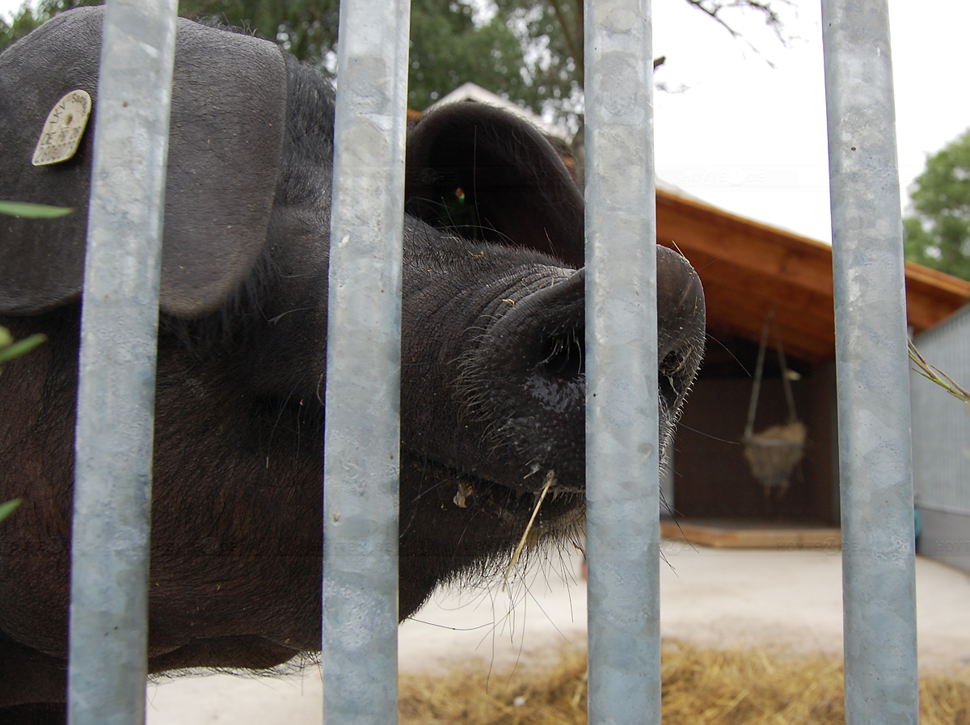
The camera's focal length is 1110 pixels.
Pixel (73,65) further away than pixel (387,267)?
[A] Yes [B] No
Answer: [A] Yes
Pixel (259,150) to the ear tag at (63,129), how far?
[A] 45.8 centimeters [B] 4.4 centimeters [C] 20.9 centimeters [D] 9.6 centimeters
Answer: [D] 9.6 centimeters
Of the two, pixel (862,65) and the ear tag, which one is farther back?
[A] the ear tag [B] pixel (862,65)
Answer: [A] the ear tag
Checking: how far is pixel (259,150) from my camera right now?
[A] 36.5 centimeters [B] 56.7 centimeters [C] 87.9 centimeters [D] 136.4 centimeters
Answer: [B] 56.7 centimeters
